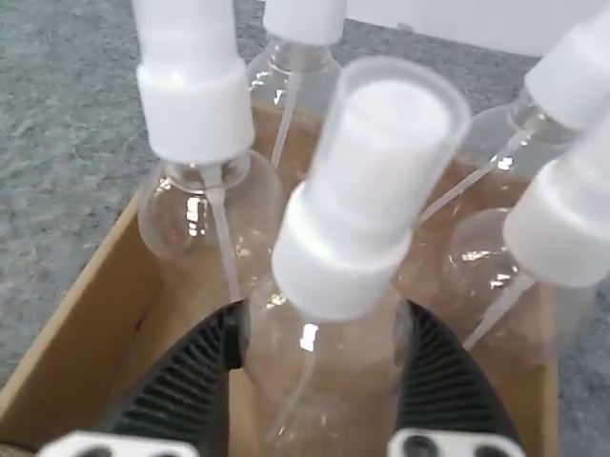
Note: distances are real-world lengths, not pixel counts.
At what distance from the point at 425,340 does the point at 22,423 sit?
0.466 feet

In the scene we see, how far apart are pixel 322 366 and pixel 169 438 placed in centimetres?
3.8

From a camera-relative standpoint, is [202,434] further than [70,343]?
No

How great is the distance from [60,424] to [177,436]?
0.122 meters

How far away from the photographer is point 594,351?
235mm

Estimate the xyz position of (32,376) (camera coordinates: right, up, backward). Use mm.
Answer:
(-99, -52, -152)

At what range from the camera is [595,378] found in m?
0.229

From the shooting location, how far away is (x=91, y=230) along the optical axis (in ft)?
0.874

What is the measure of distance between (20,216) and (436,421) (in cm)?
28.2

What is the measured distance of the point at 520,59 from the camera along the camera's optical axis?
1.328 ft

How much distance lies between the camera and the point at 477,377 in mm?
103

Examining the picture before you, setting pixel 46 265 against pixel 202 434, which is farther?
pixel 46 265

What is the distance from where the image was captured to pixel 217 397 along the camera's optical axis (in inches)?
3.71

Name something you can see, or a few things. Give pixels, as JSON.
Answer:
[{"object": "spray-topped bottle", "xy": [330, 285]}, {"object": "cardboard box", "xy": [81, 319]}]

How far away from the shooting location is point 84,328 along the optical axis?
0.581 ft

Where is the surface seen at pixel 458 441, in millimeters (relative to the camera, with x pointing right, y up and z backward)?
(27, -39, -78)

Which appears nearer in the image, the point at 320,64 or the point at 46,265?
the point at 320,64

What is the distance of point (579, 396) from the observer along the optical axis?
22.4 cm
